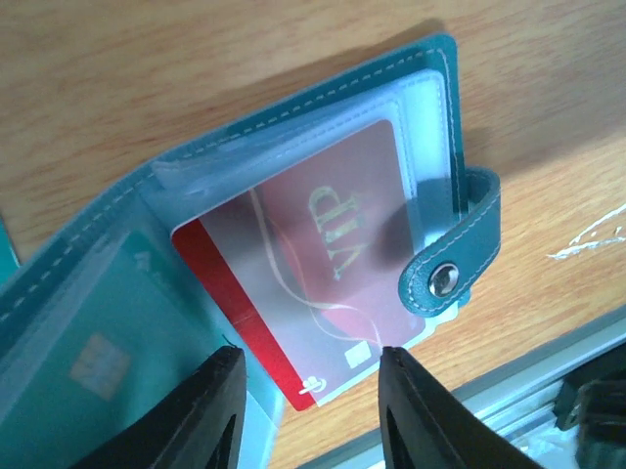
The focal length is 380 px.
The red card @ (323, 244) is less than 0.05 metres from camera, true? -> No.
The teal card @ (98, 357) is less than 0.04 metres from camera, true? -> No.
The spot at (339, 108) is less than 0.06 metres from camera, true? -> No.
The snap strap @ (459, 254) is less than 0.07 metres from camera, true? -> No.
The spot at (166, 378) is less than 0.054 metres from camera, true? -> No.
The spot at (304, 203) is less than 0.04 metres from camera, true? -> No.
